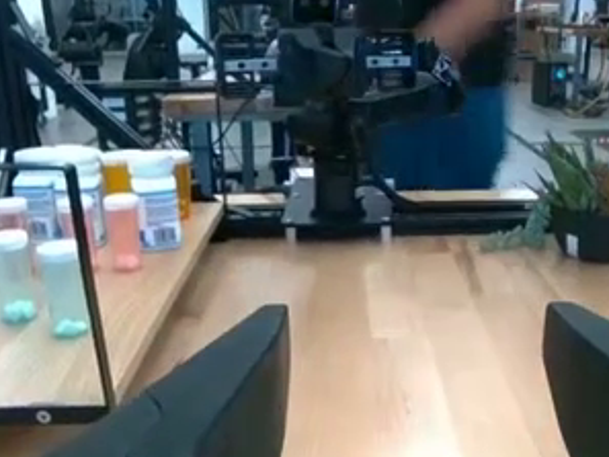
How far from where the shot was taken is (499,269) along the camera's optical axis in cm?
62.9

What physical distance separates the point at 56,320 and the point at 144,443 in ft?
1.401

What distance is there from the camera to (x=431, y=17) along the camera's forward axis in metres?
0.920

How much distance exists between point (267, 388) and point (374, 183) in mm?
733

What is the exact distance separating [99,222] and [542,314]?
1.287ft

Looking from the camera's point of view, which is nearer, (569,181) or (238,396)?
(238,396)

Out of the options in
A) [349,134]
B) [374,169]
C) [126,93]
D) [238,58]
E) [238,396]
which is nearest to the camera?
[238,396]

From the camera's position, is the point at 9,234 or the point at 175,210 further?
the point at 175,210

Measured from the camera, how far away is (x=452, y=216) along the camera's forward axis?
75.8 cm

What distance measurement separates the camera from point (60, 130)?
80.9 centimetres

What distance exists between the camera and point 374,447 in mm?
386

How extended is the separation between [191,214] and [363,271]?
0.202 meters

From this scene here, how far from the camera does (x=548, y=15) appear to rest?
4.452 metres

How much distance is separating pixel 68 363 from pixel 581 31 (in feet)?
15.338

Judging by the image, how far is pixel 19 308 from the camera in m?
0.482

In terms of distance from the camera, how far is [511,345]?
48.9 cm

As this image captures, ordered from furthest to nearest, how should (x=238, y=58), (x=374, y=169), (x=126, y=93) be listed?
(x=126, y=93), (x=374, y=169), (x=238, y=58)

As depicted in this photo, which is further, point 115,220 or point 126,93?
point 126,93

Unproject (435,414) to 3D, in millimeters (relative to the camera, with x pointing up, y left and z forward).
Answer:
(-118, -84, 414)

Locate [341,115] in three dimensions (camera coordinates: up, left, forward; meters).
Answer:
(0.122, -0.041, 0.712)

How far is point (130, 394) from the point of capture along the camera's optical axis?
454 millimetres

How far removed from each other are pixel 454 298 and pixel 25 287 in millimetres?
338

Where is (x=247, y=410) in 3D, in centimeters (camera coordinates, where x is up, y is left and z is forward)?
(-2.1, 0.6, 7.6)
